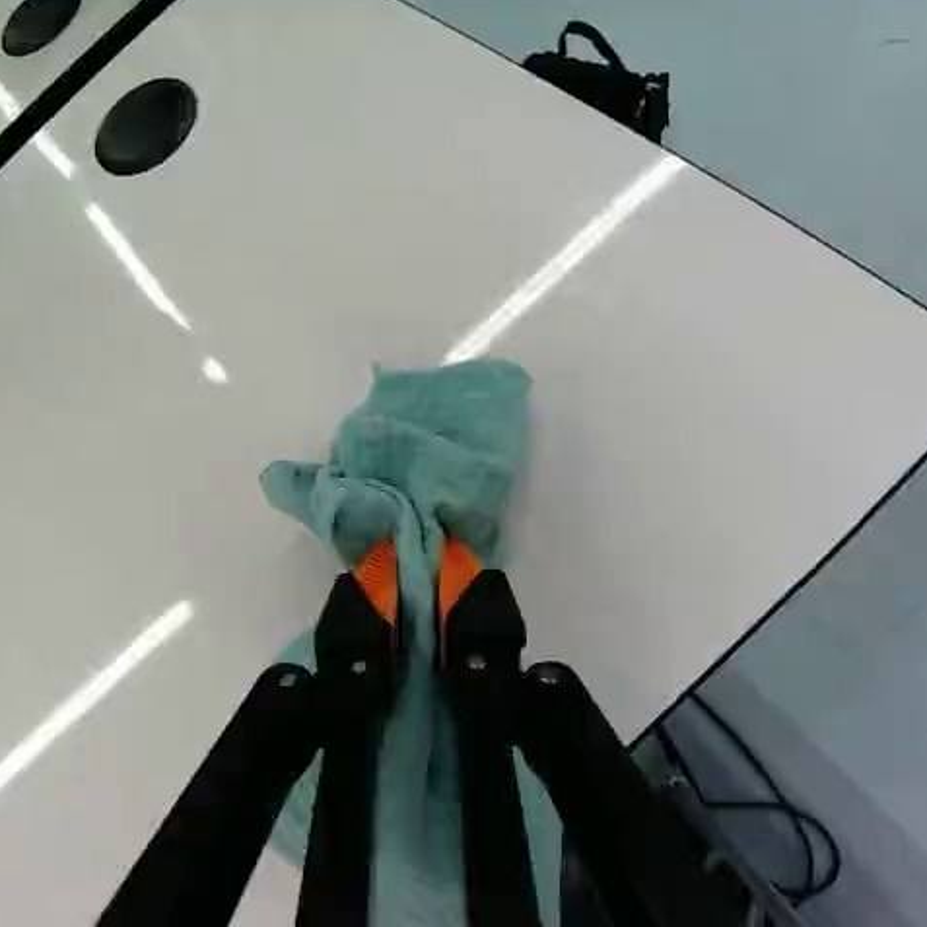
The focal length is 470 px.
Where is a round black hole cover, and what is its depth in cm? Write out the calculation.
Location: (144, 129)
Edge pixels: (103, 168), (186, 85)
Apparent size = √((186 − 103)² + (168 − 85)²) = 117 px
Actual size ≈ 8.8 cm
Depth = focal length × actual size ÷ apparent size = 470 × 8.8 ÷ 117 = 35.4 cm
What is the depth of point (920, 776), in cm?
74.5
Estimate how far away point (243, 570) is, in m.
0.250
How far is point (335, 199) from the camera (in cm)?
29.5
